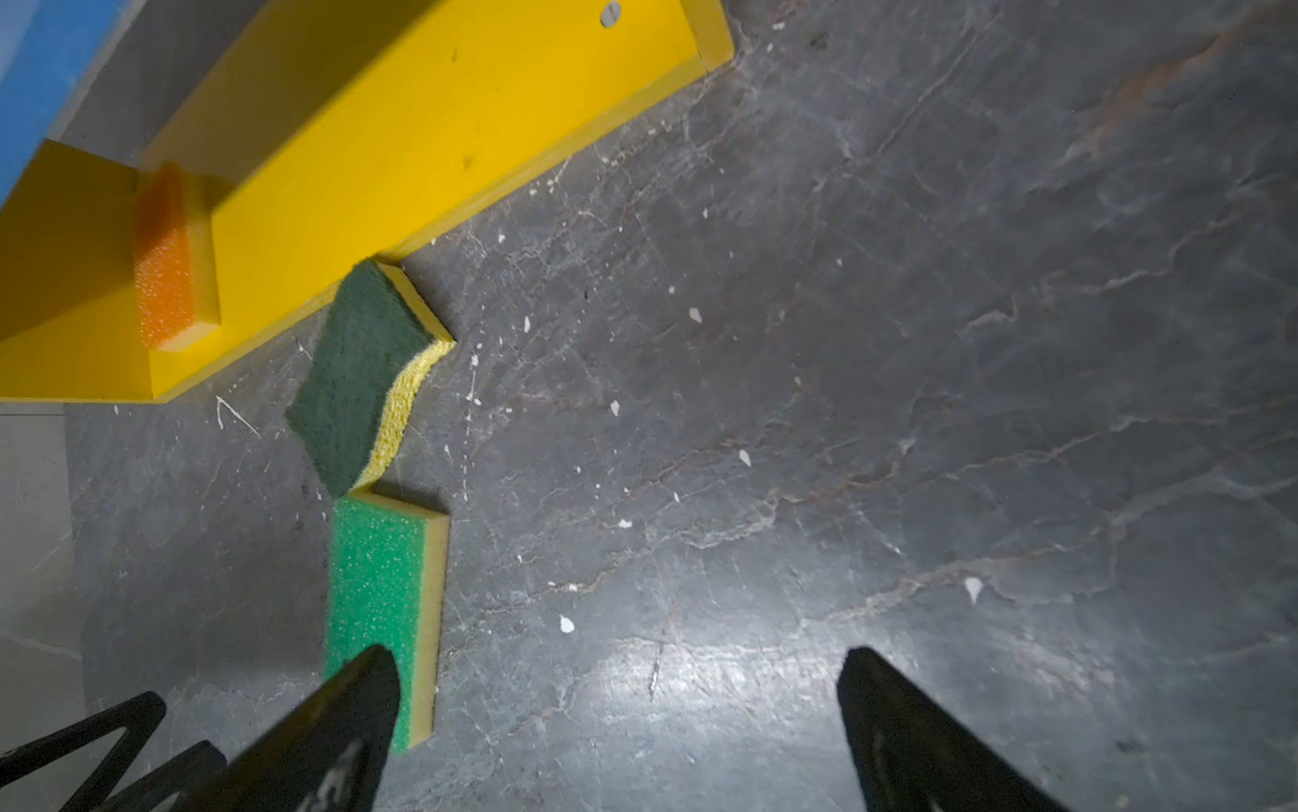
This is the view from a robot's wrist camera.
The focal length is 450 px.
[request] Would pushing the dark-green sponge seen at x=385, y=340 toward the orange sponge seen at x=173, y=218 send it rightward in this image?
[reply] No.
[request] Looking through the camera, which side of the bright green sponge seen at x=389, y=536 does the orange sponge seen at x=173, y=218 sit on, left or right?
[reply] Left.
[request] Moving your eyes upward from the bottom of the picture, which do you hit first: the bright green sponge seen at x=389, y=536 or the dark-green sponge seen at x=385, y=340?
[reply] The bright green sponge.
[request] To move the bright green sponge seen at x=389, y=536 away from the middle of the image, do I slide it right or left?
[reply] Left.
